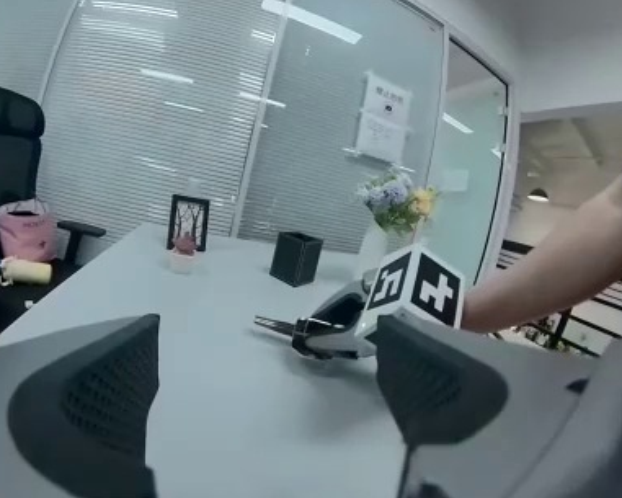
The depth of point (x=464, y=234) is 74 inches.
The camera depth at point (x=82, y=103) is 27 inches.
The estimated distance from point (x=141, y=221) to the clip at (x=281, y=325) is 37 inches.
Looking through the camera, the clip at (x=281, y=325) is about 14 inches away.
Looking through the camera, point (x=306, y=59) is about 40 inches away.
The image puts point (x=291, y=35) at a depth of 37 inches.
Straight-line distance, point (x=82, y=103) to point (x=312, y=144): 44 inches.
